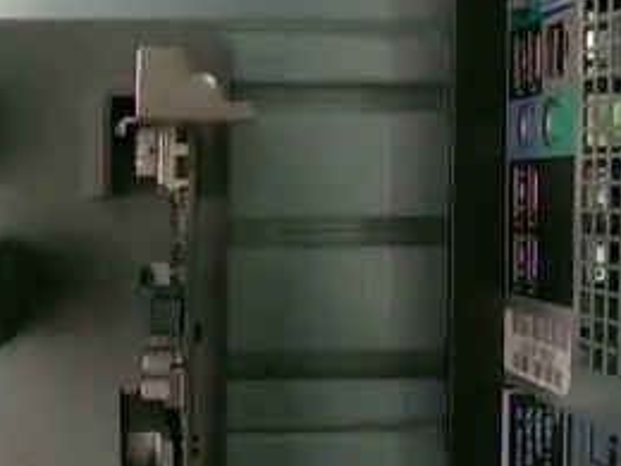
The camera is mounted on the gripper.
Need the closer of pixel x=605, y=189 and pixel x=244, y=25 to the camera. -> pixel x=605, y=189
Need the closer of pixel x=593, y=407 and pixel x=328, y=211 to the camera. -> pixel x=593, y=407
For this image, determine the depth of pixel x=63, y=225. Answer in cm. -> 26 cm
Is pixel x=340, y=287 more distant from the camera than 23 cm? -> yes
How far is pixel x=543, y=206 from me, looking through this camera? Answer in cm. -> 26 cm
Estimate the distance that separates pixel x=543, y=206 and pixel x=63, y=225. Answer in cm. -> 13 cm
